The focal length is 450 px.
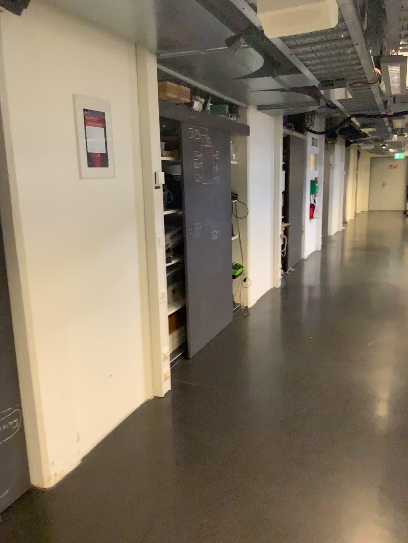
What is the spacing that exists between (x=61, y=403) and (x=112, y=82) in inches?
68.5

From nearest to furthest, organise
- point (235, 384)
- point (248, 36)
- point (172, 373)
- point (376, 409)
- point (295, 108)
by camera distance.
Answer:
point (248, 36)
point (376, 409)
point (235, 384)
point (172, 373)
point (295, 108)

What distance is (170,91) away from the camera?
380 centimetres

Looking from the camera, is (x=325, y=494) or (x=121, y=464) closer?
(x=325, y=494)

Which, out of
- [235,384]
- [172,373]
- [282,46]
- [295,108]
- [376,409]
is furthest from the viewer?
[295,108]

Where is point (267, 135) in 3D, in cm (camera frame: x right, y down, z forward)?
(69, -147, 496)

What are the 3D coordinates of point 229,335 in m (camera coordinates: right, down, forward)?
(0.24, 0.63, 4.36)

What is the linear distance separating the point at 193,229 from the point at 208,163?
0.59m

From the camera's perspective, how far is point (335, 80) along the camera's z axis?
3.12 m

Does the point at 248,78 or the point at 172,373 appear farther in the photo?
the point at 172,373

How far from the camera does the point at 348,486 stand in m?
2.18

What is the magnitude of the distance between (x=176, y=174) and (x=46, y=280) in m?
1.66

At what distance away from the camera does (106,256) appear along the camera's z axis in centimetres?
260

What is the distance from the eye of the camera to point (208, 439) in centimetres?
261

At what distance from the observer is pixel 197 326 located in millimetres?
3992

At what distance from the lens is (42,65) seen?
203cm

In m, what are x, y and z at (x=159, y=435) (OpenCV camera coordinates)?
(-0.27, 0.97, 2.66)

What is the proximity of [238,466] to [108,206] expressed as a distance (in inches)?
62.0

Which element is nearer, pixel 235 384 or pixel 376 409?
pixel 376 409

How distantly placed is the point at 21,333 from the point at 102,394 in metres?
0.75

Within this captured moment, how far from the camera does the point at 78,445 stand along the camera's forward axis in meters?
2.42

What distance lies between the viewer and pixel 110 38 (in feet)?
8.17

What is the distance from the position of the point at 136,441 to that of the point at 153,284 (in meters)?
0.98
